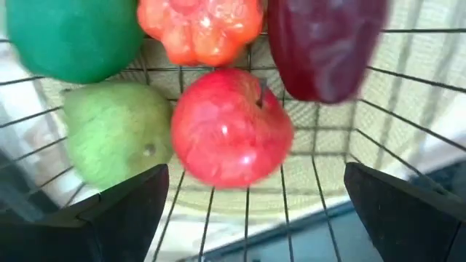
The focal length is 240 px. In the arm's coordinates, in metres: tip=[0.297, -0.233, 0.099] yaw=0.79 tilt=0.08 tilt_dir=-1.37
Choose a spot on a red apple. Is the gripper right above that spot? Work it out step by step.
Red apple: at (232, 127)
Spot straight below the gripper: (255, 152)
Gap right in the image: about -0.012 m
Gap up in the image: about 0.013 m
Image right, in the arm's axes = (cos(yaw), sin(yaw)) = (cos(0.79), sin(0.79)) = (0.704, 0.710)
Image up, in the arm's axes = (-sin(yaw), cos(yaw)) = (-0.710, 0.704)
Move = gap right * image right + gap up * image up = -0.012 * (0.704, 0.710) + 0.013 * (-0.710, 0.704) = (-0.018, 0.001) m
Target = tip + move = (0.297, -0.233) + (-0.018, 0.001) = (0.279, -0.232) m
Length of the move = sqrt((-0.018)^2 + 0.001^2) = 0.018 m
Lined up (within 0.02 m)? 0.018 < 0.02, so yes
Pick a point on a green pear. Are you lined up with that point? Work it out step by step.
Green pear: at (116, 135)
Spot straight below the gripper: (255, 152)
Gap right in the image: about -0.087 m
Gap up in the image: about 0.001 m
Image right, in the arm's axes = (cos(yaw), sin(yaw)) = (cos(0.79), sin(0.79)) = (0.704, 0.710)
Image up, in the arm's axes = (-sin(yaw), cos(yaw)) = (-0.710, 0.704)
Move = gap right * image right + gap up * image up = -0.087 * (0.704, 0.710) + 0.001 * (-0.710, 0.704) = (-0.062, -0.061) m
Target = tip + move = (0.297, -0.233) + (-0.062, -0.061) = (0.235, -0.294) m
Length of the move = sqrt((-0.062)^2 + (-0.061)^2) = 0.087 m
Lined up (within 0.02 m)? 0.087 >= 0.02, so no
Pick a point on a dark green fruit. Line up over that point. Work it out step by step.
Dark green fruit: at (73, 36)
Spot straight below the gripper: (255, 152)
Gap right in the image: about -0.102 m
Gap up in the image: about 0.059 m
Image right, in the arm's axes = (cos(yaw), sin(yaw)) = (cos(0.79), sin(0.79)) = (0.704, 0.710)
Image up, in the arm's axes = (-sin(yaw), cos(yaw)) = (-0.710, 0.704)
Move = gap right * image right + gap up * image up = -0.102 * (0.704, 0.710) + 0.059 * (-0.710, 0.704) = (-0.114, -0.031) m
Target = tip + move = (0.297, -0.233) + (-0.114, -0.031) = (0.183, -0.264) m
Length of the move = sqrt((-0.114)^2 + (-0.031)^2) = 0.118 m
Lined up to begin with (within 0.02 m)? 0.118 >= 0.02, so no
